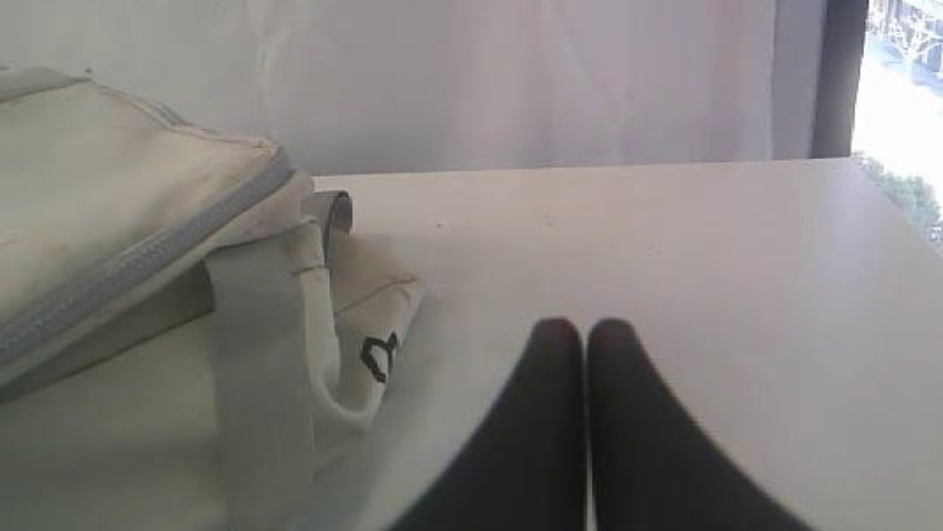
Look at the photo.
> Give an estimate of the overall length of the grey webbing strap at (259, 318). Answer in inches.
My estimate is 5 inches.
